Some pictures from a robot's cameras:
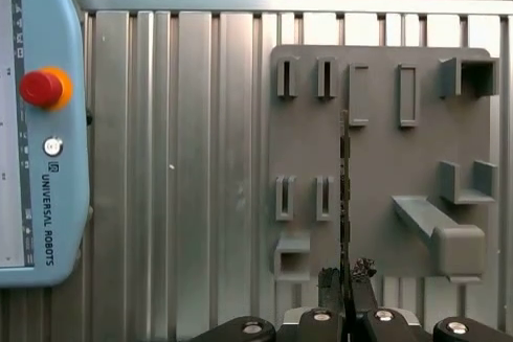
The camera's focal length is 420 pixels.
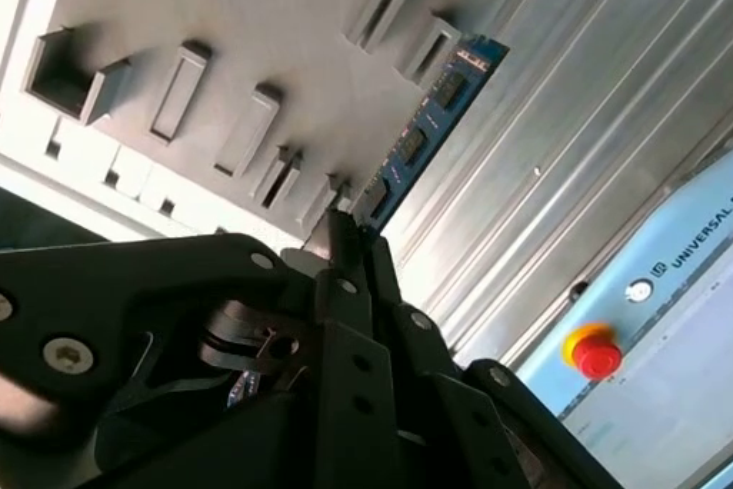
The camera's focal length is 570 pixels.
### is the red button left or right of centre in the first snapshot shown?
Left.

